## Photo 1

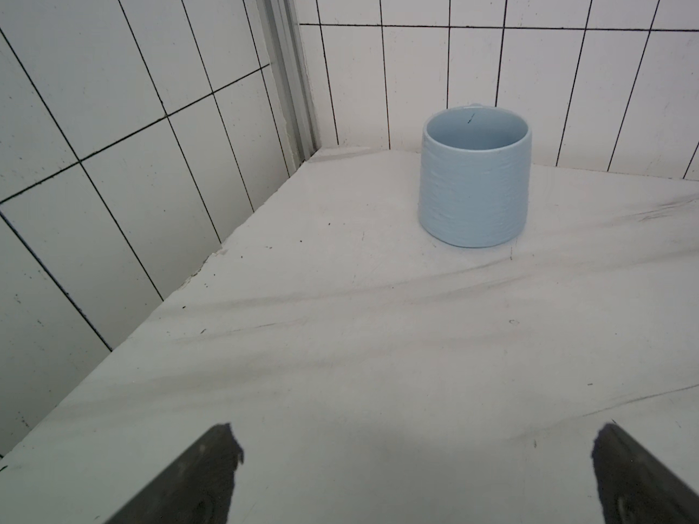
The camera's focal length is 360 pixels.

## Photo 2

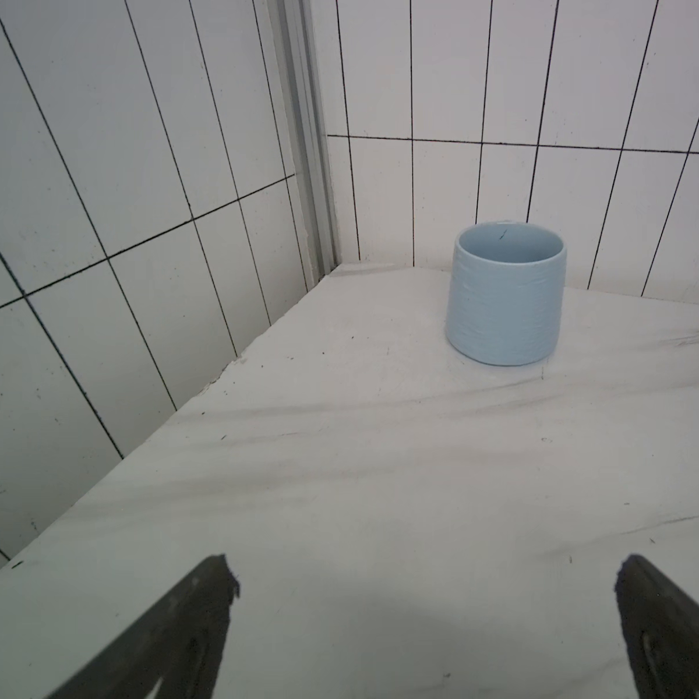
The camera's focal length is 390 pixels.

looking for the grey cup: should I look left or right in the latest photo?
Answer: right
